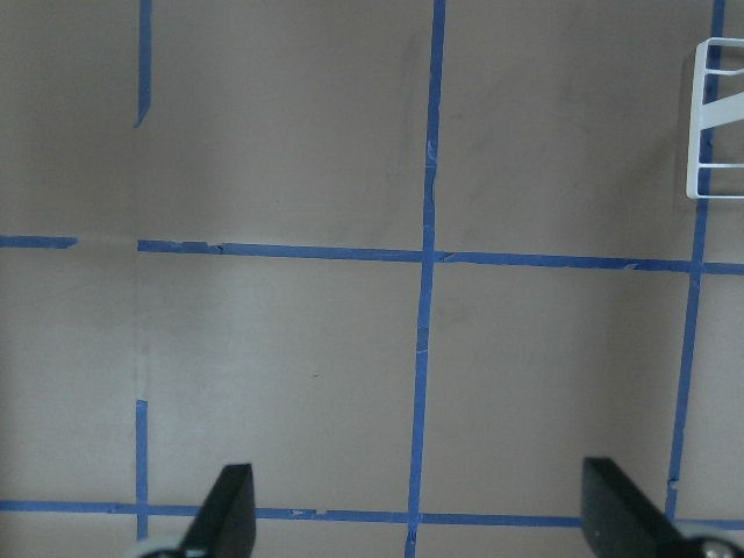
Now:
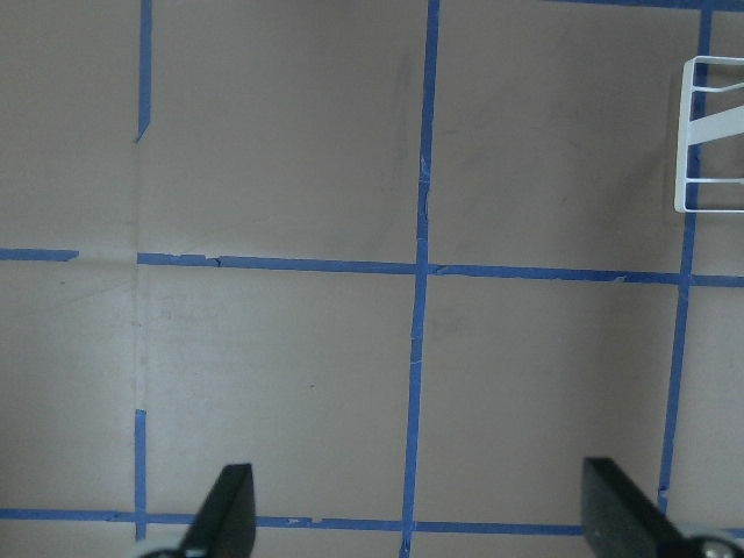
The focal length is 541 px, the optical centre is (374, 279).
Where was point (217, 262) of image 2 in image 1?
[220, 249]
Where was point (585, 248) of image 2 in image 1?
[595, 235]
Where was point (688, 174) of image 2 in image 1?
[701, 159]
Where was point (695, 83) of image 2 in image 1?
[708, 65]
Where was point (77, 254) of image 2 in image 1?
[76, 241]
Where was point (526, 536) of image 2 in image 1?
[533, 528]
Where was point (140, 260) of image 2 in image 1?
[140, 248]
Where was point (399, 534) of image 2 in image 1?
[405, 526]
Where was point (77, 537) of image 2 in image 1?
[78, 529]
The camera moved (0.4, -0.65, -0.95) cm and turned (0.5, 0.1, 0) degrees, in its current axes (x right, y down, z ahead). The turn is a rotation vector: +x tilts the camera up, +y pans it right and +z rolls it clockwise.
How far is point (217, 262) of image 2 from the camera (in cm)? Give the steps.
Match in image 1: (220, 249)
Lens distortion: small
Corrected for the turn = (220, 249) rotated by (-0.5, -0.1, 0) degrees = (219, 254)
Shift in y = 254 - 262 = -8 px, too small to triangulate
Depth by eye ≈ 47.6 cm
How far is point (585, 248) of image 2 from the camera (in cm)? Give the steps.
Match in image 1: (595, 235)
Lens distortion: small
Corrected for the turn = (595, 235) rotated by (-0.5, -0.1, 0) degrees = (594, 240)
Shift in x = 594 - 585 = 9 px, too small to triangulate
Depth by eye ≈ 47.9 cm
